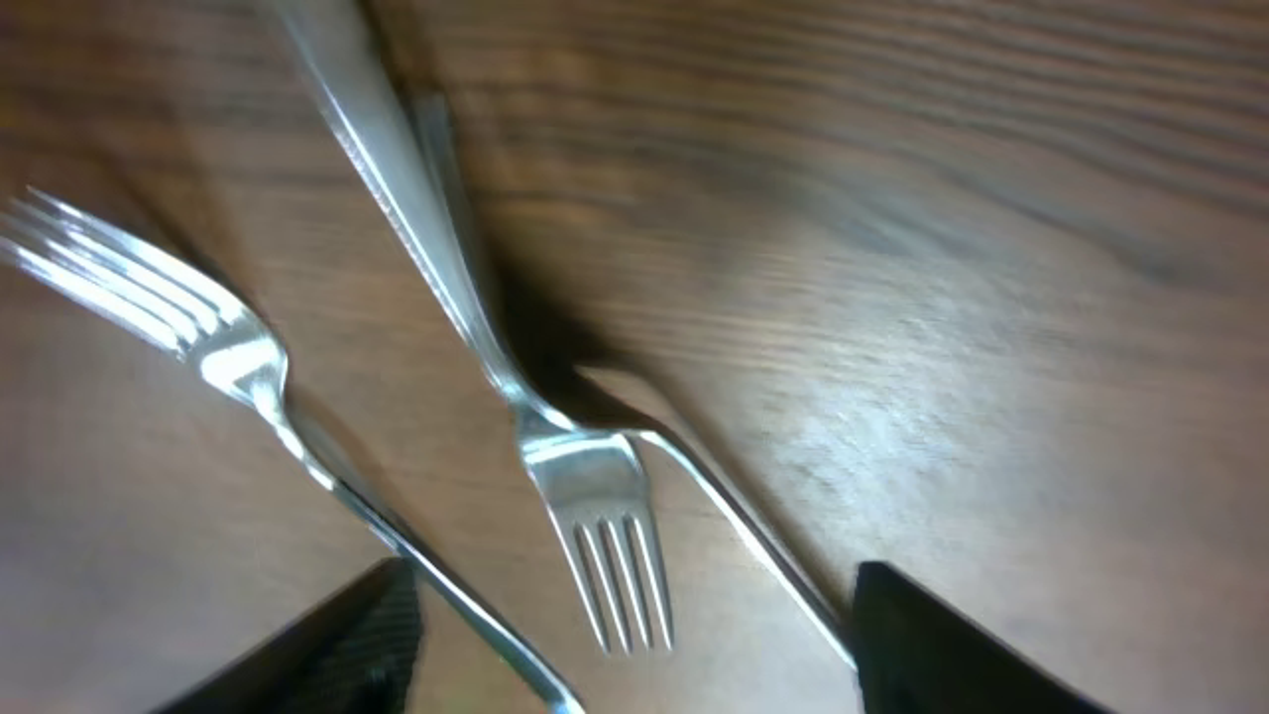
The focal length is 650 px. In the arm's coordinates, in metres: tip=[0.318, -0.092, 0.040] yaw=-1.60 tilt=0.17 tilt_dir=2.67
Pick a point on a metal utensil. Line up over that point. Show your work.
Metal utensil: pixel (579, 457)
Going straight down, the gripper lands at: (647, 388)
Offset right in the image ≈ -0.015 m
Offset up in the image ≈ -0.021 m
Image right, in the arm's axes = (cos(yaw), sin(yaw)) = (cos(-1.60), sin(-1.60)) = (-0.029, -1.000)
Image up, in the arm's axes = (-sin(yaw), cos(yaw)) = (1.000, -0.029)
Move = offset right × image right + offset up × image up = -0.015 × (-0.029, -1.000) + (-0.021) × (1.000, -0.029) = (-0.021, 0.016) m
New position = tip + move = (0.318, -0.092) + (-0.021, 0.016) = (0.297, -0.076) m
Length of the move = √((-0.021)² + 0.016²) = 0.026 m
Lined up already (within 0.02 m)? 0.026 ≥ 0.02, so no
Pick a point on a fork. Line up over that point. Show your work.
Fork: pixel (64, 246)
Going straight down, the gripper lands at: (647, 388)
Offset right in the image ≈ -0.121 m
Offset up in the image ≈ 0.026 m
Image right, in the arm's axes = (cos(yaw), sin(yaw)) = (cos(-1.60), sin(-1.60)) = (-0.029, -1.000)
Image up, in the arm's axes = (-sin(yaw), cos(yaw)) = (1.000, -0.029)
Move = offset right × image right + offset up × image up = -0.121 × (-0.029, -1.000) + 0.026 × (1.000, -0.029) = (0.030, 0.120) m
New position = tip + move = (0.318, -0.092) + (0.030, 0.120) = (0.348, 0.028) m
Length of the move = √(0.030² + 0.120²) = 0.124 m
Lined up already (within 0.02 m)? 0.124 ≥ 0.02, so no
